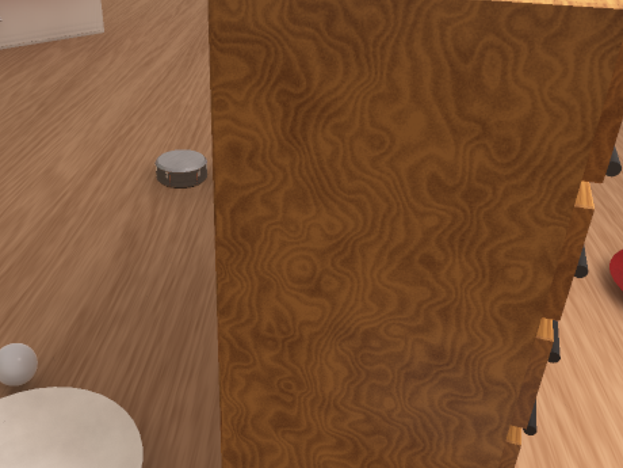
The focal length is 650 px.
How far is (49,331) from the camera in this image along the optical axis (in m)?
0.712

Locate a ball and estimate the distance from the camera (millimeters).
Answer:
(15,364), 614 millimeters

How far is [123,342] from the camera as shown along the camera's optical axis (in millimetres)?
705

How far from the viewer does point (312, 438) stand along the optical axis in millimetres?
438

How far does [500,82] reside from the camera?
0.295m

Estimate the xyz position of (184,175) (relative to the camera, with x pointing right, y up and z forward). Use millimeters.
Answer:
(-204, 93, 1018)

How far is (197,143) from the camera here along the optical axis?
3.921 ft

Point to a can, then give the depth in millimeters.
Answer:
(182,168), 1015 millimeters

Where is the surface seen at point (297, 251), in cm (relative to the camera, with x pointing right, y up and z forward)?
(-0.9, -1.0, 36.7)

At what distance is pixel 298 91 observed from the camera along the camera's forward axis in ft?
1.051

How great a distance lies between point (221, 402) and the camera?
45.2 cm

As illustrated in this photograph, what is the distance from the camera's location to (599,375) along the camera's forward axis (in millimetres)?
712
